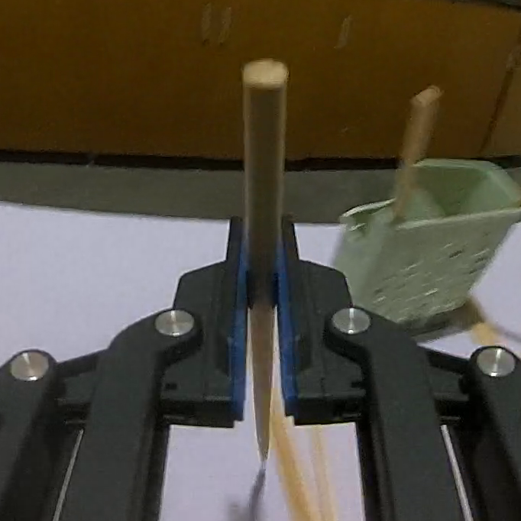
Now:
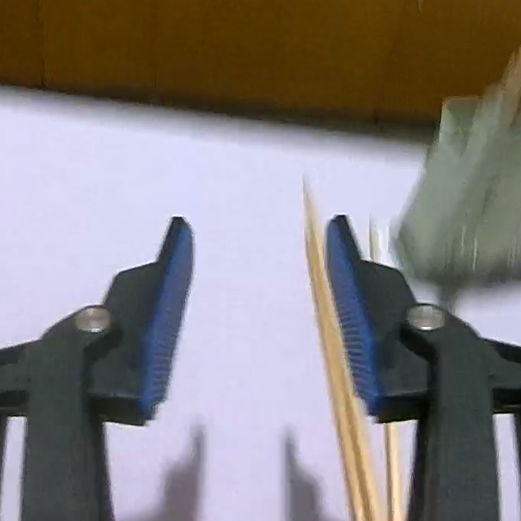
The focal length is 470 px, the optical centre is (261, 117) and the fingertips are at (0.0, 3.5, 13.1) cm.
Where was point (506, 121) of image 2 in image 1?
[400, 218]
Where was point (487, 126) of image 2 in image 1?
[383, 224]
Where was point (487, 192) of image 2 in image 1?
[389, 271]
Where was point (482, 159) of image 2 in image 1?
[381, 249]
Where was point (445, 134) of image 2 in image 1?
[350, 232]
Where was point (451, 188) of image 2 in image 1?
[358, 269]
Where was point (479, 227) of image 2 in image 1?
[385, 297]
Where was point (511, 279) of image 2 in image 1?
[420, 332]
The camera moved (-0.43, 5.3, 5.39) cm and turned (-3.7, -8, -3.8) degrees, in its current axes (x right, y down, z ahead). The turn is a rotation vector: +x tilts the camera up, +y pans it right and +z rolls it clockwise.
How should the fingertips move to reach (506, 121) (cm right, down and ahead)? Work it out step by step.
Match in image 1: (400, 218)
Lens distortion: too large to triangulate
Depth ≈ 21.4 cm
Right of the camera ≈ 12.4 cm
Down from the camera ≈ 0.2 cm
Offset = (right, down, depth) - fingertips = (12.4, 0.2, 21.4) - (0.0, 3.5, 13.1) = (12.4, -3.3, 8.3) cm
Between the fingers? no
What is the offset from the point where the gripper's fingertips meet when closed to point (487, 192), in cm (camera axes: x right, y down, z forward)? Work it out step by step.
Match in image 1: (389, 271)
Lens distortion: too large to triangulate
Depth ≈ 23.7 cm
Right of the camera ≈ 12.6 cm
Down from the camera ≈ 4.1 cm
Offset = (right, down, depth) - fingertips = (12.6, 4.1, 23.7) - (0.0, 3.5, 13.1) = (12.6, 0.6, 10.6) cm
Between the fingers? no
